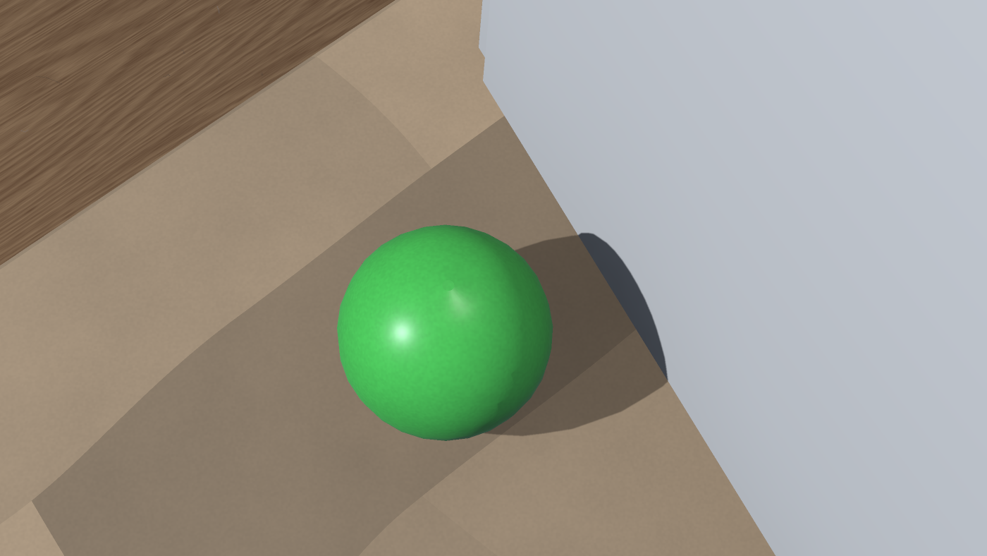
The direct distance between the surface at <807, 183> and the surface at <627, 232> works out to 8.0 cm.
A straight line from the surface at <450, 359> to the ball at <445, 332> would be 0.5 cm long.
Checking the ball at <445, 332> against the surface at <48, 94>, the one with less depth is the ball at <445, 332>.
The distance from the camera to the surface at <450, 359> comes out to 26.7 cm.
